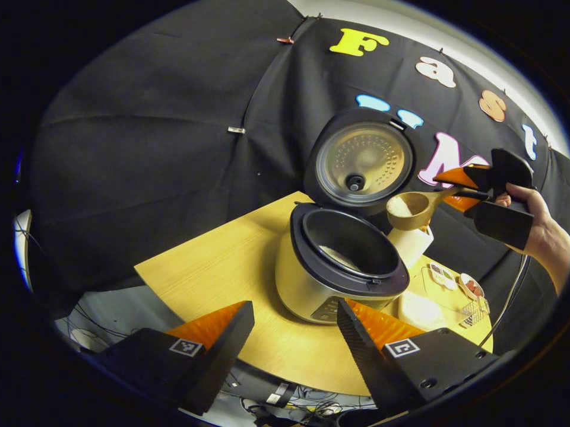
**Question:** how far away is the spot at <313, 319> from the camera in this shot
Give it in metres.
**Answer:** The spot at <313, 319> sits about 0.249 metres away.

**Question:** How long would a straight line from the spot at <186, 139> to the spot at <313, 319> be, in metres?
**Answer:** My estimate is 0.783 metres.

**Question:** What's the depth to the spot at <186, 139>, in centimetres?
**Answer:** Approximately 63.3 centimetres.

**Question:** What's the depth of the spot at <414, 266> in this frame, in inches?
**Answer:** The camera is 22.9 inches from the spot at <414, 266>.

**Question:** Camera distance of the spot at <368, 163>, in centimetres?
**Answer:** 35.0 centimetres.

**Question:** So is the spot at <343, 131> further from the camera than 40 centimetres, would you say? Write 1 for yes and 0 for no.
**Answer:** 0

